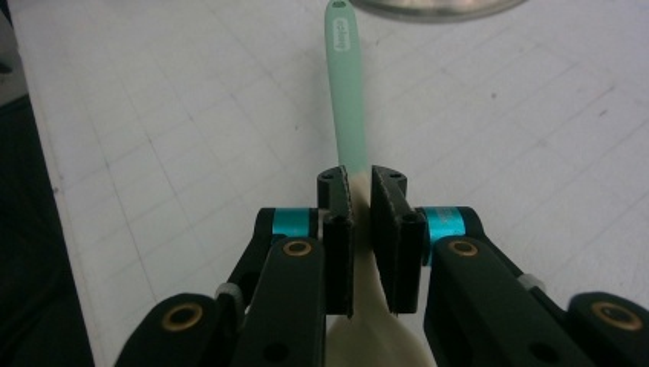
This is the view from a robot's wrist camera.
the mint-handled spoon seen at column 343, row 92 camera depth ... 0.123 m.
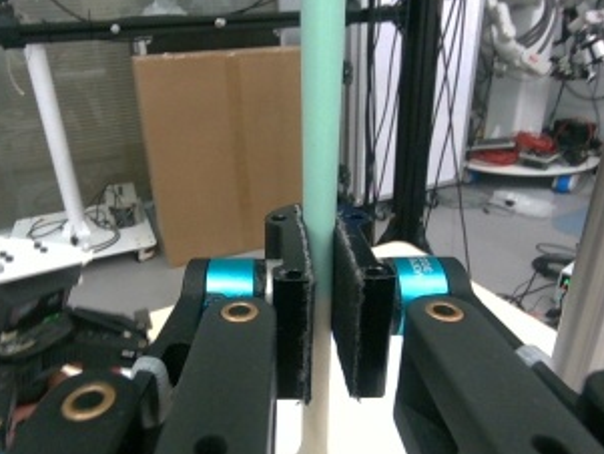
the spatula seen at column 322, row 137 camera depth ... 0.089 m.
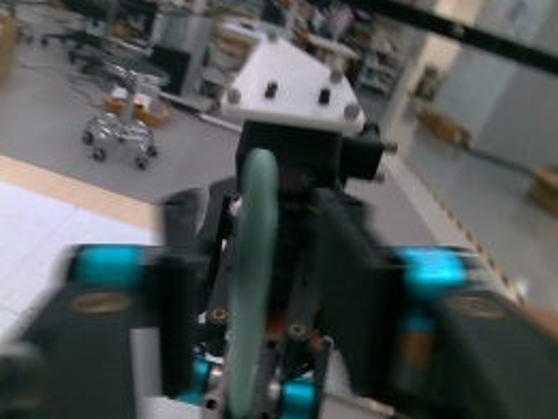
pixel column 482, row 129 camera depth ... 4.507 m.
